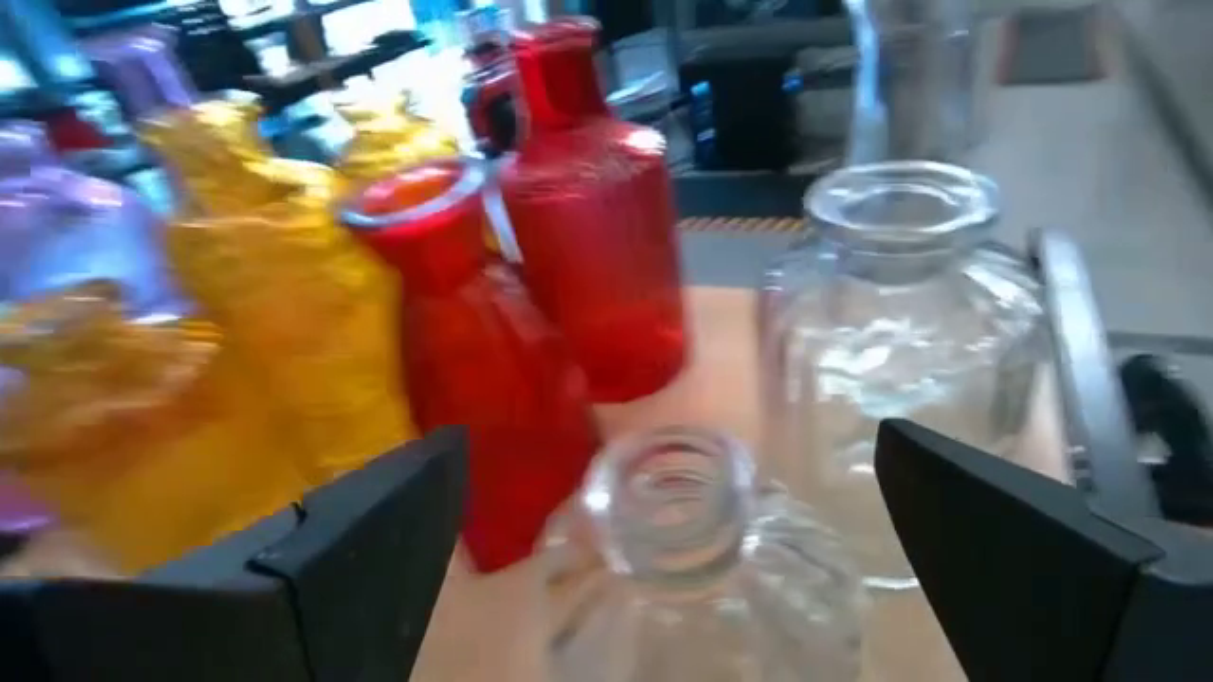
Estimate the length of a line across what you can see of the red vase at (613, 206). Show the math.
True size ~ 5.5 cm
Edges: (510, 221), (671, 198)
Apparent size = sqrt((671 - 510)**2 + (221 - 198)**2) = 163 px
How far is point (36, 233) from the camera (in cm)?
22.8
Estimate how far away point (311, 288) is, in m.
0.20
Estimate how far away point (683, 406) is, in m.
0.23
